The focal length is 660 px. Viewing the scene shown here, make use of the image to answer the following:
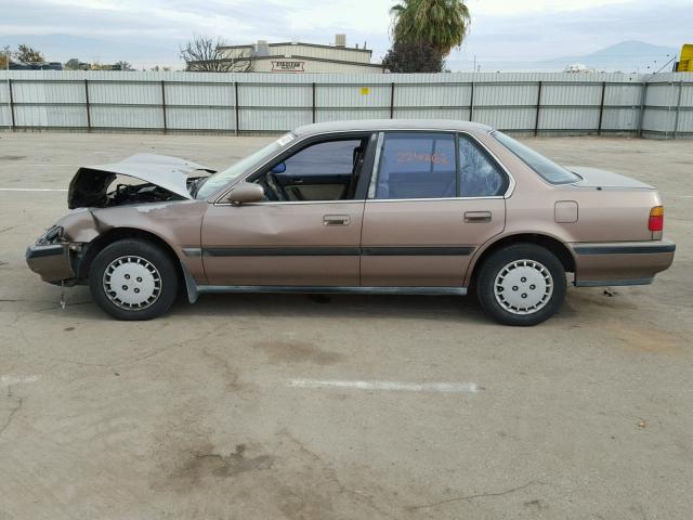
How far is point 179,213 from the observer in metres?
4.93

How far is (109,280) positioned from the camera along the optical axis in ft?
16.5

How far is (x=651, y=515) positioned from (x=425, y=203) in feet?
8.68

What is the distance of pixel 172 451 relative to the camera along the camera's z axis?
3.31m

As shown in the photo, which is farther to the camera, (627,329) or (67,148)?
(67,148)

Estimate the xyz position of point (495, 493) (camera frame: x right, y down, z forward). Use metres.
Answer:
(0.67, 1.05, 2.96)

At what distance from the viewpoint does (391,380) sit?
4102mm

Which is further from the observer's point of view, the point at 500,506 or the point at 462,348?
the point at 462,348

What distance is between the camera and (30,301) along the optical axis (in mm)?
5633

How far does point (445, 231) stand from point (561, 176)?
1095mm

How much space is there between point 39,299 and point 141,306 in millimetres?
1235

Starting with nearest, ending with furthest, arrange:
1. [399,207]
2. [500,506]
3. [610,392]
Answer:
[500,506], [610,392], [399,207]

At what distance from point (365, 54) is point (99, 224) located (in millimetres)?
54888

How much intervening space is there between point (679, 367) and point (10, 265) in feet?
20.2

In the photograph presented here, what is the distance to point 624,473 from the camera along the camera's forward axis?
3107 millimetres

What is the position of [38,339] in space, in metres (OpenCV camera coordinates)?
(-2.23, 0.58, 4.77)

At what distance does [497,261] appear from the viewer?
4.90 meters

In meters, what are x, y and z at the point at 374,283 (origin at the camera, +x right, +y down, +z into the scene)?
(0.21, 0.18, 5.00)

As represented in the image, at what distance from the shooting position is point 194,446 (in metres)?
3.35

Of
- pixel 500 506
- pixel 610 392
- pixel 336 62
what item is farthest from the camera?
pixel 336 62

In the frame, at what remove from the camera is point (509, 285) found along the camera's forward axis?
4949mm

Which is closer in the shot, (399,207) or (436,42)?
(399,207)

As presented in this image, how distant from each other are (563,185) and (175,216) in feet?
9.54
